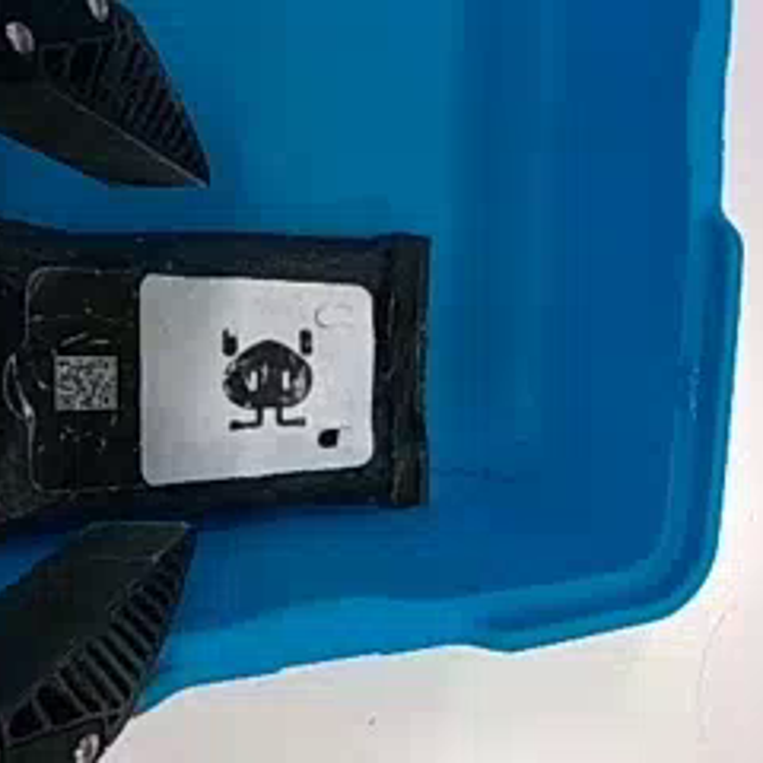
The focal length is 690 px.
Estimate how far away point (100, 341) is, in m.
0.17
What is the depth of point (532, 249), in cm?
25.7
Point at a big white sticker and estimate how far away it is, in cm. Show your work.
Pixel: (185, 430)
Edge pixels: (141, 379), (370, 379)
Size in pixels = 370 − 141 = 229 px
True size ≈ 6.4 cm
Distance = focal length × true size / size in pixels = 690 × 6.4 / 229 = 19.3 cm
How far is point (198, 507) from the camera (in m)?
0.19
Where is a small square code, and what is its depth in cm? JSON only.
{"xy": [84, 383], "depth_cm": 17.2}
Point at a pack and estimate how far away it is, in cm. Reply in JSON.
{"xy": [1, 383], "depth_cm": 16.7}
